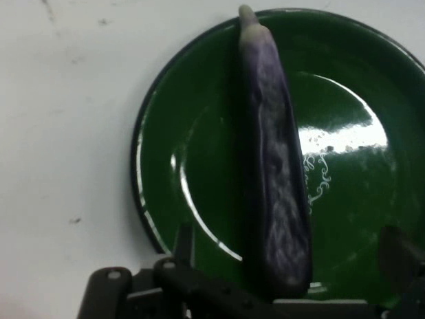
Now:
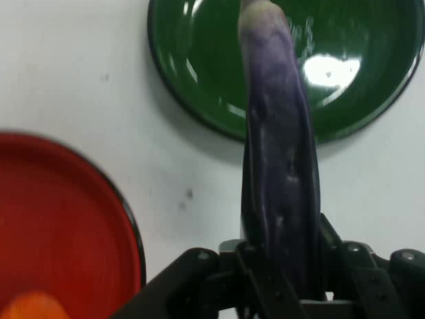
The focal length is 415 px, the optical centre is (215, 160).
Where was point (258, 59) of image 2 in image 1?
moved
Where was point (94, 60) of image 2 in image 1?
[71, 197]
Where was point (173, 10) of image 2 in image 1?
[167, 140]
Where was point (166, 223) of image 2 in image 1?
out of view
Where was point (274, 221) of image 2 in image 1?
moved
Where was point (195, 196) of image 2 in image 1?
out of view
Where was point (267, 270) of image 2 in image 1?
on the gripper
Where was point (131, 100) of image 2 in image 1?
[115, 247]
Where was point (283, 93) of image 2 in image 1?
moved
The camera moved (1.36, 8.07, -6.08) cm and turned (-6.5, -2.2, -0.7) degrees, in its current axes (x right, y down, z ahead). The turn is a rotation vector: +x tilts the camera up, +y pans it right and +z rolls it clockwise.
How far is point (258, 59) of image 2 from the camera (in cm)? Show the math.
Match in image 1: it moved, so can't triangulate
Depth ≈ 16.5 cm
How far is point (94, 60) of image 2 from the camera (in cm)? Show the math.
Match in image 1: (71, 197)
Lens distortion: small
Corrected for the turn = (71, 197) rotated by (6.5, 2.2, 0.7) degrees = (89, 148)
Shift in y = 148 − 60 = 88 px
Pixels from centre = 148 − 160 = -12 px
Depth = (focal length × move down − pixels from centre × move ahead) / shift = (415 × 8.07 − (-12) × (-6.08)) / 88 = (3349.05 − 72.96) / 88 = 3276.09 / 88 = 37.2 cm
